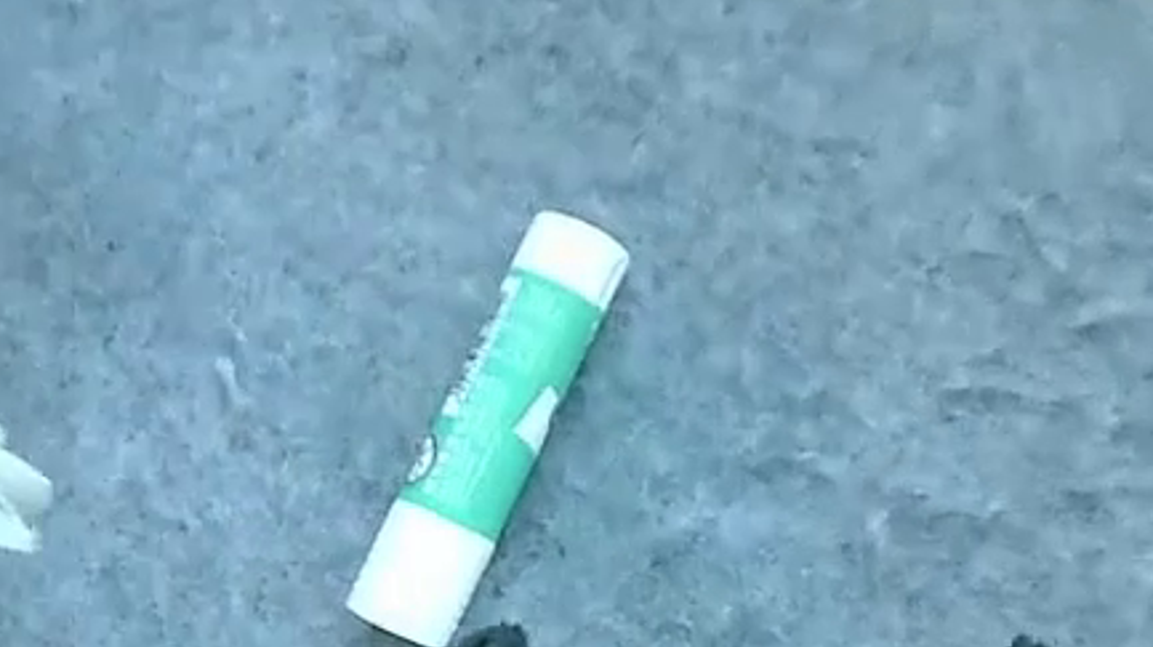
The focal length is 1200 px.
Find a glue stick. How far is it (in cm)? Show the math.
Position in the image: (485, 424)
Edges: (392, 634), (586, 225)
Apparent size = √((586 - 392)² + (634 - 225)²) = 453 px
Actual size ≈ 8.1 cm
Distance = focal length · actual size / apparent size = 1200 · 8.1 / 453 = 21.5 cm
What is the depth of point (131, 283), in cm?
26.6
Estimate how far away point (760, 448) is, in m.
0.217
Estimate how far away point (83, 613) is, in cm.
24.7
